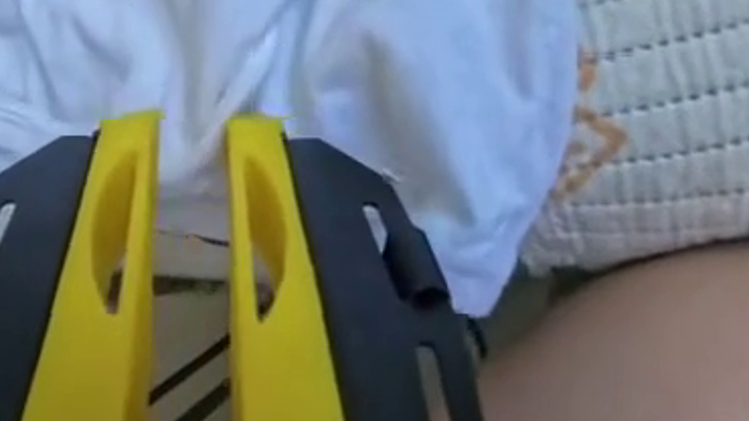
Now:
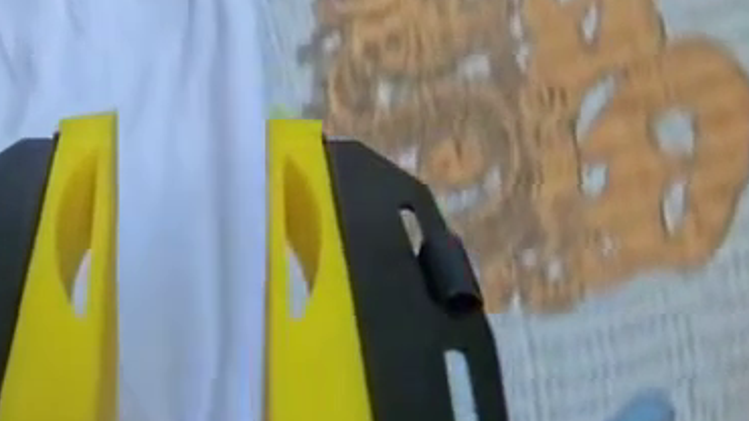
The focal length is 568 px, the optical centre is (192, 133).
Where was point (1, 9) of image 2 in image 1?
out of view
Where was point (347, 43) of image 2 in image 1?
out of view
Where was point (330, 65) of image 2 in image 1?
out of view
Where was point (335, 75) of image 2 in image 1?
out of view
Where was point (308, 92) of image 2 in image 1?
out of view
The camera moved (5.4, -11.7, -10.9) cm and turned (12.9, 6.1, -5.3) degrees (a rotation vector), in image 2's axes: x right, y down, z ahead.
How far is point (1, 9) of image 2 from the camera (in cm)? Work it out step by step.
Same point in image 1: out of view, so can't triangulate
Depth by eye ≈ 35.9 cm
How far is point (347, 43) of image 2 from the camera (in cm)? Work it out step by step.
Same point in image 1: out of view, so can't triangulate
Depth by eye ≈ 22.8 cm
